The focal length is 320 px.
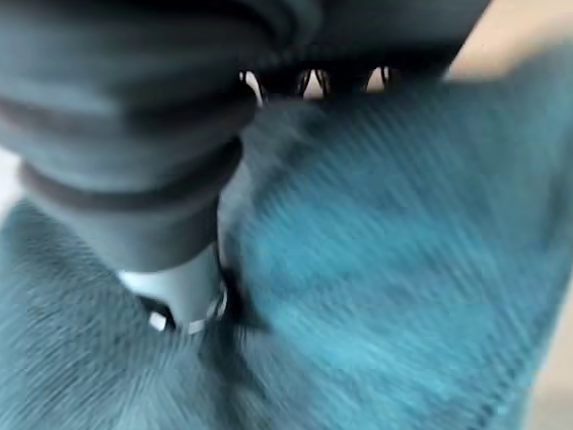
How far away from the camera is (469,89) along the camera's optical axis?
0.09m

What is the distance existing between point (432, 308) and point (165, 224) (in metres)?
0.07

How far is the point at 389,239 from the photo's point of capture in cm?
9.2

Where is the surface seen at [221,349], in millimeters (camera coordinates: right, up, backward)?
(-20, -43, -98)

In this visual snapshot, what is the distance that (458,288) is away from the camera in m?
0.09

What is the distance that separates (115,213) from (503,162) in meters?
0.10

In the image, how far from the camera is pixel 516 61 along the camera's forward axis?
96 mm

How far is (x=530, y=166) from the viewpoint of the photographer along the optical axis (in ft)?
0.29

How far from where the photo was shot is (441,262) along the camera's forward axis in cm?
8.7

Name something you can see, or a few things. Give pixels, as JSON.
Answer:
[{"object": "blue cushion", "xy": [398, 263]}]

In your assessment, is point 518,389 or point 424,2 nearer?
point 518,389

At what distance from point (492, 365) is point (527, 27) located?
0.24m

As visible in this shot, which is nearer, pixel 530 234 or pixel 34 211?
pixel 530 234

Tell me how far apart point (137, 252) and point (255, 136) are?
49 mm

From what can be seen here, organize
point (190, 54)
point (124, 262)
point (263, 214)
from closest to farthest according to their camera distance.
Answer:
1. point (190, 54)
2. point (124, 262)
3. point (263, 214)

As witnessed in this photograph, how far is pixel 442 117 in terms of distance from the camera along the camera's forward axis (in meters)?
0.09

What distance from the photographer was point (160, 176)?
60 millimetres

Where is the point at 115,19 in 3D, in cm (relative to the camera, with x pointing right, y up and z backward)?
(-2.1, 2.4, -4.1)
